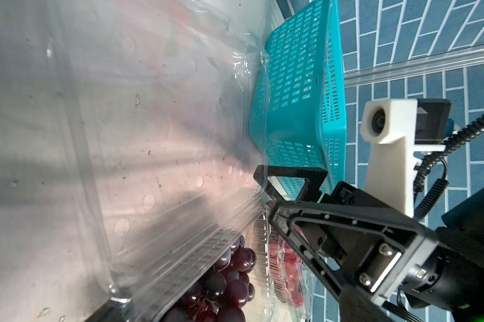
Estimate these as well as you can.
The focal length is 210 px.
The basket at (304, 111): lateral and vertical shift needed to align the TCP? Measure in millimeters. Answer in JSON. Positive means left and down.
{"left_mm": -74, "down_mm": -38}
